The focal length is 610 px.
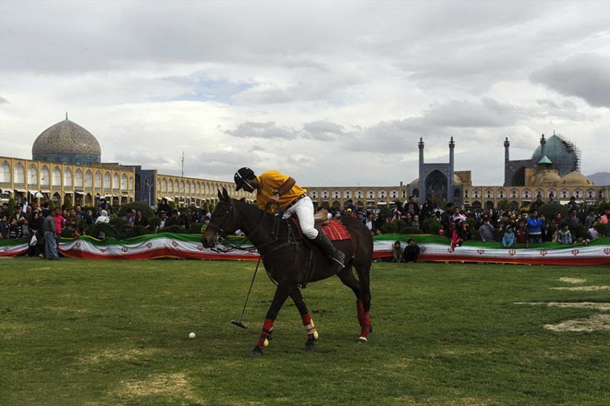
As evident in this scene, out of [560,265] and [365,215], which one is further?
[365,215]

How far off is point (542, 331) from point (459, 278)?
6533mm

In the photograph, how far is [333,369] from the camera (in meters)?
6.18

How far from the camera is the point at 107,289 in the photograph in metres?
12.4

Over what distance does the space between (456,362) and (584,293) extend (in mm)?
6127

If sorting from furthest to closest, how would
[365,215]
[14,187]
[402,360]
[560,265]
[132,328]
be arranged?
[14,187], [365,215], [560,265], [132,328], [402,360]

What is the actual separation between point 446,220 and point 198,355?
1512 centimetres

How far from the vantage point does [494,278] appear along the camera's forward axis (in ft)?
47.0

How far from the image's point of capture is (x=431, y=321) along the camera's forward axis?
28.9 feet

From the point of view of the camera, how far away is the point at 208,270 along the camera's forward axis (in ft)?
54.4

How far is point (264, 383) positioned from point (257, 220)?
2.23 metres

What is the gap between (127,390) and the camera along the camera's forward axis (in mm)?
5484

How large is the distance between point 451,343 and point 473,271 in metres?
9.14

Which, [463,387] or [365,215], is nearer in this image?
[463,387]

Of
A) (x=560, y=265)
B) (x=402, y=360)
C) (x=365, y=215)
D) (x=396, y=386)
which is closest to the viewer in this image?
(x=396, y=386)

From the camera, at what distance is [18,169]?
7681 cm

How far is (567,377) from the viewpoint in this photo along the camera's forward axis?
587cm

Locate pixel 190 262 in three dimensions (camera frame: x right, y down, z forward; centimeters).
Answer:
(-360, 186, 1905)

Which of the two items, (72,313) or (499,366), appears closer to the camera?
(499,366)

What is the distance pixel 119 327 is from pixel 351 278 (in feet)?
10.8

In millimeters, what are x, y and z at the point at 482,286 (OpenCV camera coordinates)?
(3773, 1769, 12938)

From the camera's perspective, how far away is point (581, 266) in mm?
17203

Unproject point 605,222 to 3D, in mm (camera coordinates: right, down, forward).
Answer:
(9888, 627, 19984)
